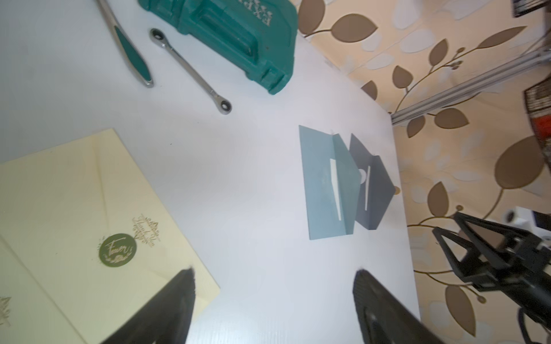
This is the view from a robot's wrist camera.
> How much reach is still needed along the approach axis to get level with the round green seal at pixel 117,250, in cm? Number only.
7.8
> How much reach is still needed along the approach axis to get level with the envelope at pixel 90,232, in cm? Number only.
8.0
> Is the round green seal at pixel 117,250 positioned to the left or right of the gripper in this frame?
left
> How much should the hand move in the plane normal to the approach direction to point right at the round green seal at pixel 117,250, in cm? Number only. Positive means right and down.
[-15.9, 6.6]
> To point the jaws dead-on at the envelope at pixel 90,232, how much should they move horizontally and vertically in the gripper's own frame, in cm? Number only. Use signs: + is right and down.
[-18.0, 4.6]
